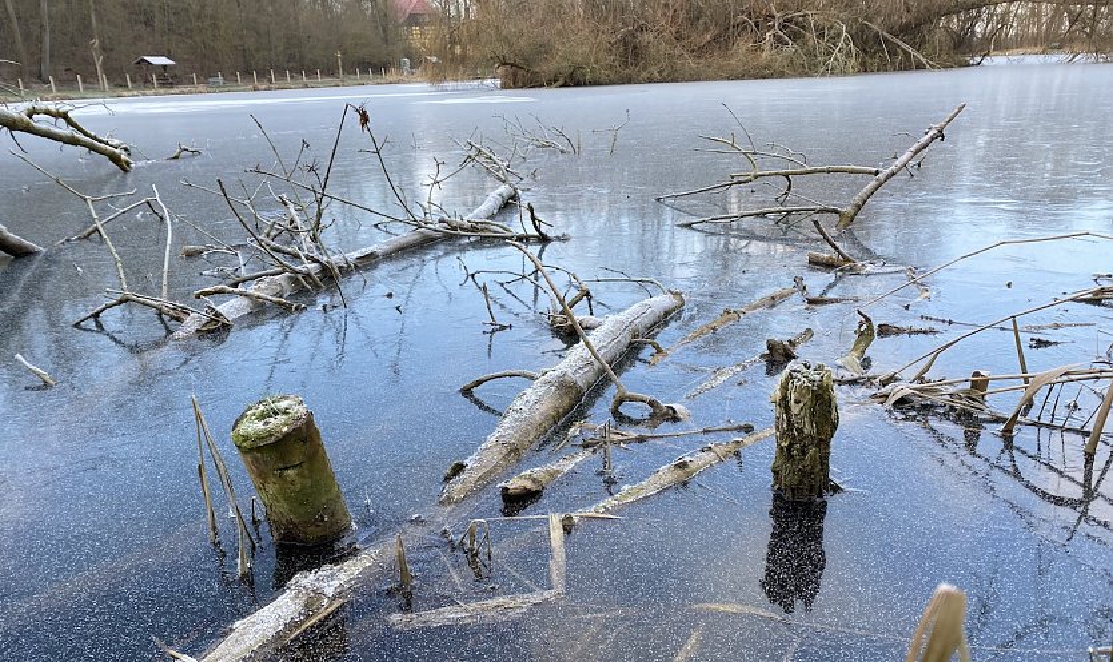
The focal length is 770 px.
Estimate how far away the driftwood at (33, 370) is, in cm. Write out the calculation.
Edge pixels: (17, 353), (54, 386)
Real size ~ 22.9 cm
Size in the image = sqrt((54 - 17)**2 + (386 - 353)**2) = 50 px
Depth = focal length * real size / size in the image = 770 * 22.9 / 50 = 352.7 cm
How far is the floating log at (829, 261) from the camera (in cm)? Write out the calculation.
Edge pixels: (807, 259), (859, 265)
Real size ~ 32.5 cm
Size in the image = sqrt((859 - 807)**2 + (265 - 259)**2) = 52 px
Depth = focal length * real size / size in the image = 770 * 32.5 / 52 = 481.2 cm
